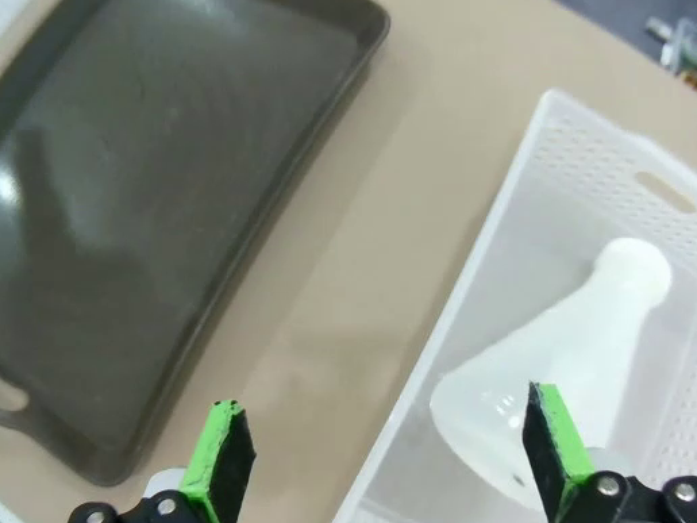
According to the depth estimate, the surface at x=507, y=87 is 34.8 centimetres from the camera.
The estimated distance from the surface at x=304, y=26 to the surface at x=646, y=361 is 36.3 centimetres.
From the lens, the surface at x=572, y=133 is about 28.1 centimetres away.
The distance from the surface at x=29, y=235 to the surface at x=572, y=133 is 39.2 centimetres.
